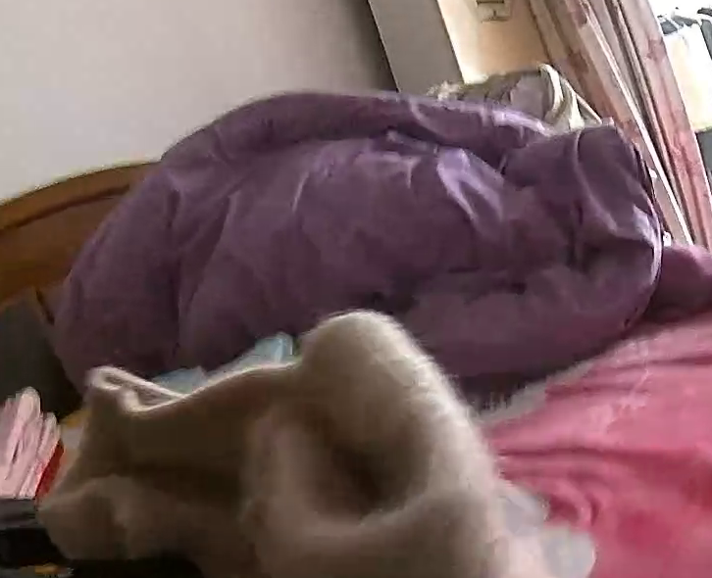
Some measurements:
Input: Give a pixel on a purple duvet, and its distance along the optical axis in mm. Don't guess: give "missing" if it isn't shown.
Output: <378, 232>, 931 mm
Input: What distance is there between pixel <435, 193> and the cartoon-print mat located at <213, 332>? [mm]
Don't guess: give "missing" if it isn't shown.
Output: missing
